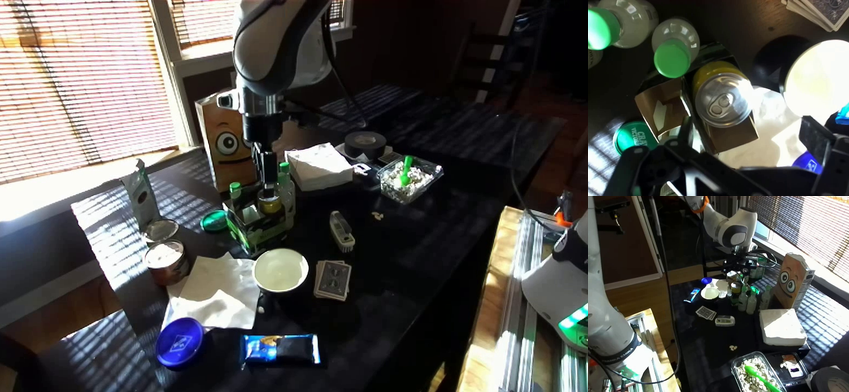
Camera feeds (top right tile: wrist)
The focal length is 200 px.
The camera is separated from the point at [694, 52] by 195 mm.
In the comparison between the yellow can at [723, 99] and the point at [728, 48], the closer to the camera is the yellow can at [723, 99].
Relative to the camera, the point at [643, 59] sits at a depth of 290 mm.
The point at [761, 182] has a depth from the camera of 84 mm.
